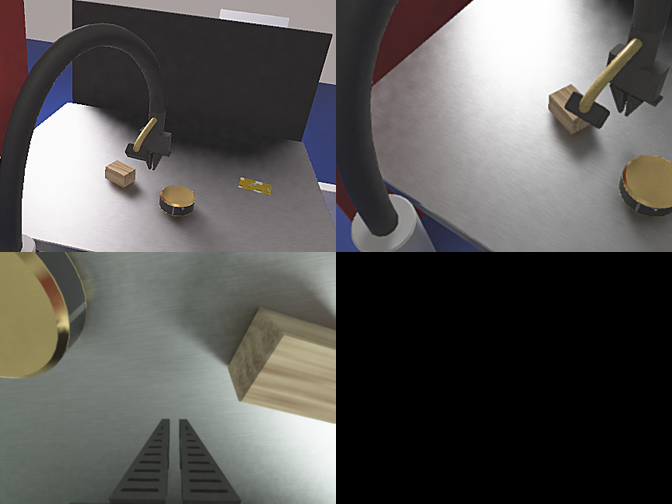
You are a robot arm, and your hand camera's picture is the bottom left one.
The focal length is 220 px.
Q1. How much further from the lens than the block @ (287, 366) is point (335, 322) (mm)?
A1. Approximately 23 mm.

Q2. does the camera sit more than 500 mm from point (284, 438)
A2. No.

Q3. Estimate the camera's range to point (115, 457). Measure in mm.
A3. Approximately 230 mm.

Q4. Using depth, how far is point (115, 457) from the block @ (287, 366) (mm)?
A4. Approximately 186 mm.

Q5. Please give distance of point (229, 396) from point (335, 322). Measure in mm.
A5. Approximately 84 mm.

